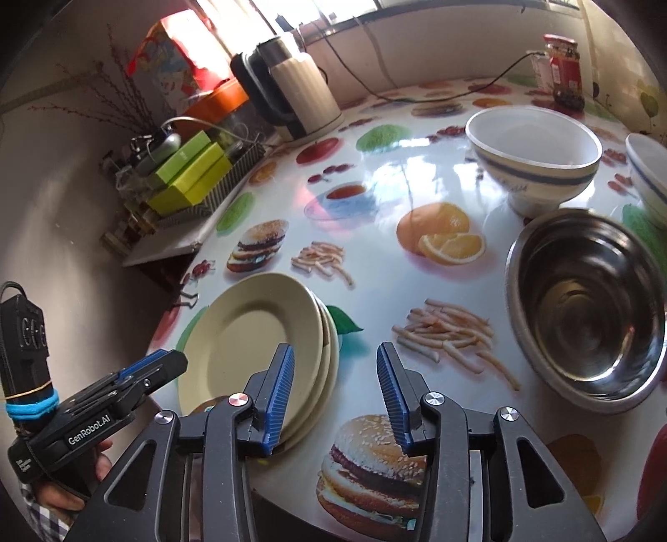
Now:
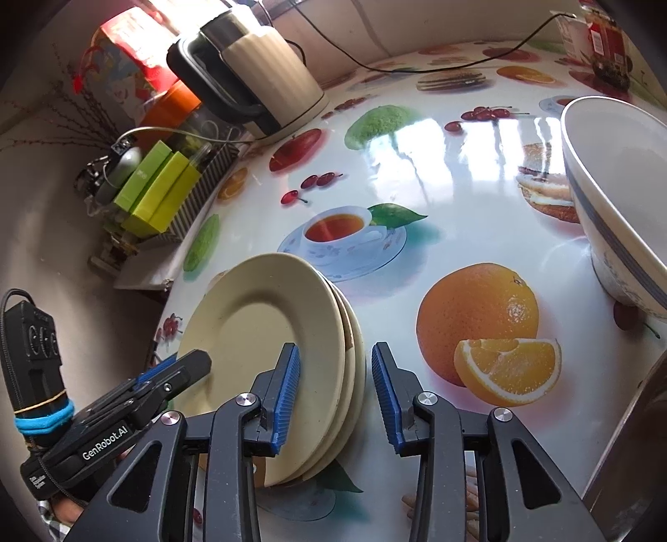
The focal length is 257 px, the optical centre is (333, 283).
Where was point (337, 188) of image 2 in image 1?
[349, 172]
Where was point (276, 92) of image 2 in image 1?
[306, 107]
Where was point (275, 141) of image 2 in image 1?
[300, 144]
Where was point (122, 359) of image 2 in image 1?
[119, 335]
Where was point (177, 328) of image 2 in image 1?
[209, 268]
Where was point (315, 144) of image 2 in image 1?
[332, 149]
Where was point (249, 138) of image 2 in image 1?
[275, 142]
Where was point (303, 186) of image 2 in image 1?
[325, 172]
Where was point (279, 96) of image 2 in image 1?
[308, 110]
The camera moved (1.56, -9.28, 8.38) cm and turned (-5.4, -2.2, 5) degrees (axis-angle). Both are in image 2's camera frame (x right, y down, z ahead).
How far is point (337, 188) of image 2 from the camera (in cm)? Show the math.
Match in image 1: (349, 172)
Lens distortion: too large to triangulate
Depth ≈ 21.4 cm
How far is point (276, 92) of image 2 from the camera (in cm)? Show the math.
Match in image 1: (306, 107)
Lens distortion: too large to triangulate
Depth ≈ 28.4 cm
